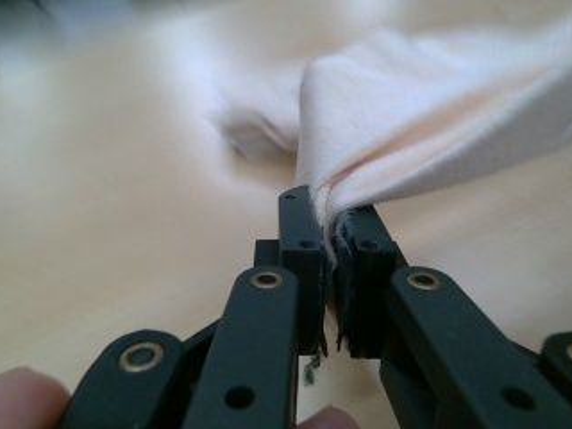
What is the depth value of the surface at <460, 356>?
roughly 56 mm
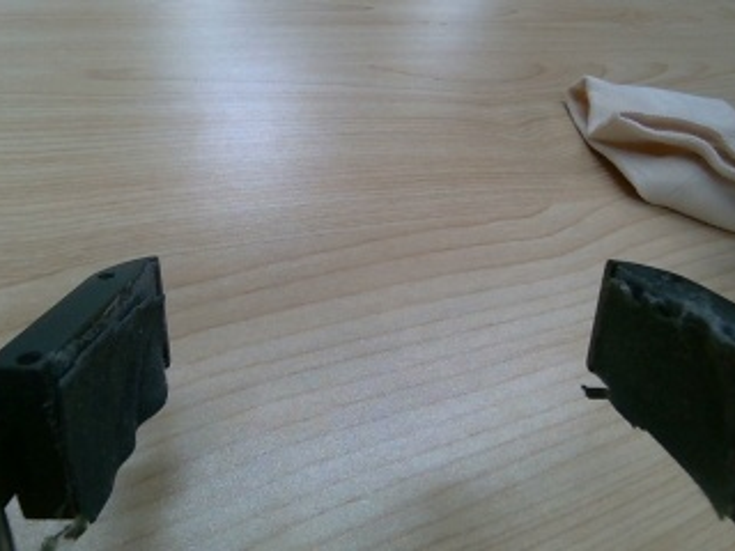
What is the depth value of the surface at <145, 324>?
roughly 82 mm
